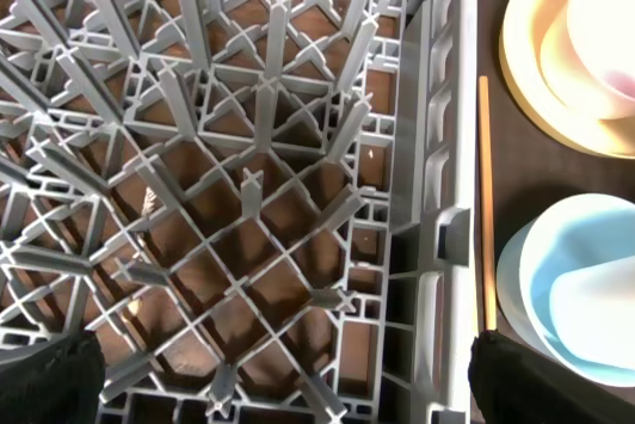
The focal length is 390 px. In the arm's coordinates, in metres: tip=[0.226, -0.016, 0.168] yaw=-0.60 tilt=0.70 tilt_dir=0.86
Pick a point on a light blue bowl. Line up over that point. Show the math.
Light blue bowl: pixel (595, 231)
Going straight down, the gripper lands at: (257, 323)
Error right in the image ≈ 0.233 m
Error up in the image ≈ 0.065 m
Image right, in the arm's axes = (cos(yaw), sin(yaw)) = (cos(-0.60), sin(-0.60)) = (0.825, -0.565)
Image up, in the arm's axes = (-sin(yaw), cos(yaw)) = (0.565, 0.825)
Move = error right × image right + error up × image up = 0.233 × (0.825, -0.565) + 0.065 × (0.565, 0.825) = (0.229, -0.078) m
Target = tip + move = (0.226, -0.016) + (0.229, -0.078) = (0.455, -0.094) m
Distance to move = √(0.229² + (-0.078)²) = 0.242 m
Lined up before moving (within 0.02 m)? 0.242 ≥ 0.02, so no
